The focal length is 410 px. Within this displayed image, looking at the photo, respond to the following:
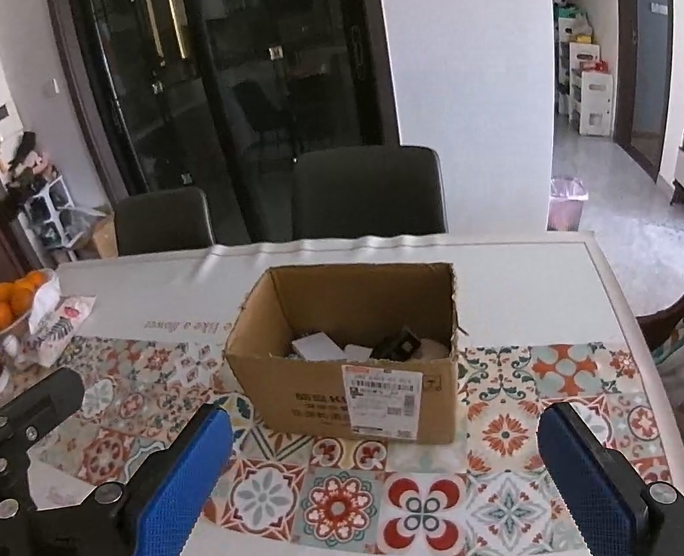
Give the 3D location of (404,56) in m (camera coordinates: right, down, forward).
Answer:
(0.202, -0.788, 1.293)

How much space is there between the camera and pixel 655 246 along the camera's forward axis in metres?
1.674

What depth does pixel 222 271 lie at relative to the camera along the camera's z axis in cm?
82.2

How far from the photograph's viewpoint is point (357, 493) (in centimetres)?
40.2

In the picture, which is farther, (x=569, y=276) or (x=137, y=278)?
(x=137, y=278)

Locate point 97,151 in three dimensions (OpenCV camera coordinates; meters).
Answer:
(-1.281, -0.660, 1.779)

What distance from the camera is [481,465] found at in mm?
396

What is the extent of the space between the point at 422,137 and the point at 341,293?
1.149 m

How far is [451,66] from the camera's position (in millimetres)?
1277

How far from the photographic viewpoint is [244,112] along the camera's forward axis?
1.653m

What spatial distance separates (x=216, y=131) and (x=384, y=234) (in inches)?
45.21

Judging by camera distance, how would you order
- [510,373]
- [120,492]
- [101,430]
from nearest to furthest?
[120,492] < [510,373] < [101,430]

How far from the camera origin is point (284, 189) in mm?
1857

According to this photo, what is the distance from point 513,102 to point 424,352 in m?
1.217

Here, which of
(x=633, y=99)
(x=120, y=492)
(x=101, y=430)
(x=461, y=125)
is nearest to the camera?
(x=120, y=492)

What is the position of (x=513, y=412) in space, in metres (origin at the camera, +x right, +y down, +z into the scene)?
(0.202, 0.160, 0.439)

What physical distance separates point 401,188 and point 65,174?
2.017 meters

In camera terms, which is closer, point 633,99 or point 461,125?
point 461,125

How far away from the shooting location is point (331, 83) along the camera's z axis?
4.955ft

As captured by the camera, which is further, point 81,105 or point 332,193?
point 81,105

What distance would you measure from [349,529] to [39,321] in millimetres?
755

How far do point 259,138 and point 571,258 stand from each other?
1447mm

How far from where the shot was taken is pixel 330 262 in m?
0.772
